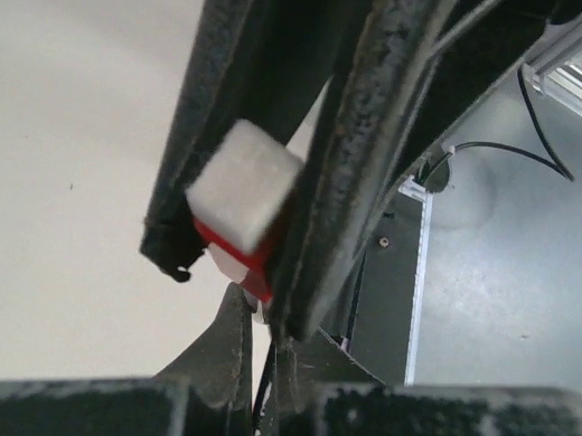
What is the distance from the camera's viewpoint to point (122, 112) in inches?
15.80

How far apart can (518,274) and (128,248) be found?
418 mm

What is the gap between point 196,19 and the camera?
0.483m

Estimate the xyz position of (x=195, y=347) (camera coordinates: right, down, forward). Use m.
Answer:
(-0.019, 0.025, 0.091)

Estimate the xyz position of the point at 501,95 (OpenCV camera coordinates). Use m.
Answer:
(0.289, -0.168, 0.676)

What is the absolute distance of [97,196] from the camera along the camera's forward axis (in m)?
0.362

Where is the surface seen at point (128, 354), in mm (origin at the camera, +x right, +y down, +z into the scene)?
(-113, 95, 324)

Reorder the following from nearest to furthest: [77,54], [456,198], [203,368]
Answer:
[203,368]
[77,54]
[456,198]

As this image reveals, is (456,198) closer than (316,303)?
No

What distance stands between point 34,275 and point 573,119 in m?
0.759

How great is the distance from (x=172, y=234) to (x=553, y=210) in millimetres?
656

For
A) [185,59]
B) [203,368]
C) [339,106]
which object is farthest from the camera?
[185,59]

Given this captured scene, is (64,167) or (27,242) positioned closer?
(27,242)

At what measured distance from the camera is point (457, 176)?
0.561m

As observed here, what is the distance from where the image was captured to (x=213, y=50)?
56 millimetres

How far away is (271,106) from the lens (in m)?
0.065

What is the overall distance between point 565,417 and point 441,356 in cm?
44.4

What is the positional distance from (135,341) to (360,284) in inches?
7.97

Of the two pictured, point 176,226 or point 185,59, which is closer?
point 176,226

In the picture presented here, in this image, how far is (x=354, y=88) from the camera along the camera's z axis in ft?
0.170

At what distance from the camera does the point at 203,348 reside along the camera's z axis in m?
0.089

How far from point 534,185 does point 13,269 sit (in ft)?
1.932

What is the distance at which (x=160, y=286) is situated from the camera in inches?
13.96
